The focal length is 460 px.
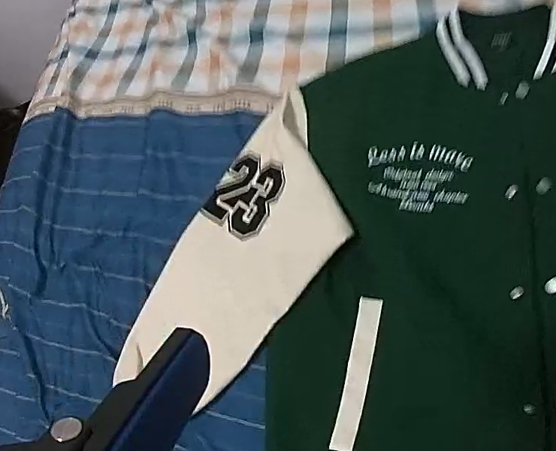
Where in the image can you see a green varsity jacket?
[466,287]

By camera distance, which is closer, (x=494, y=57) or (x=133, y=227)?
(x=494, y=57)

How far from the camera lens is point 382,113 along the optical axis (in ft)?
1.754

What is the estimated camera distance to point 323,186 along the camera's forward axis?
0.524 m

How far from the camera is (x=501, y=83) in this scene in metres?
0.483

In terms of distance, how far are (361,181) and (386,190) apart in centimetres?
3.1

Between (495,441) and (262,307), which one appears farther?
(262,307)

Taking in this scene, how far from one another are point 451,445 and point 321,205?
0.288 m

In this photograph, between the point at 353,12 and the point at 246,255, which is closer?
the point at 246,255

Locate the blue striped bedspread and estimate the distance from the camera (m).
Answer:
(76, 227), 0.675 m

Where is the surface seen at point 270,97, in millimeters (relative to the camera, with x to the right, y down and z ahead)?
(-15, -177, 626)

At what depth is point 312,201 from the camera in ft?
1.712

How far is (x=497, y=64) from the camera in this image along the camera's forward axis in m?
0.494

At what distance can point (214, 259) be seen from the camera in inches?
21.56

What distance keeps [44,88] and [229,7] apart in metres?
0.446

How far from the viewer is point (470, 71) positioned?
1.661 feet

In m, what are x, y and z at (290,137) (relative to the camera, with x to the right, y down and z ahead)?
(0.014, -0.110, 0.576)

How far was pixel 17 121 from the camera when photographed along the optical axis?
5.708ft

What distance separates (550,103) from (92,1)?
99.5 centimetres
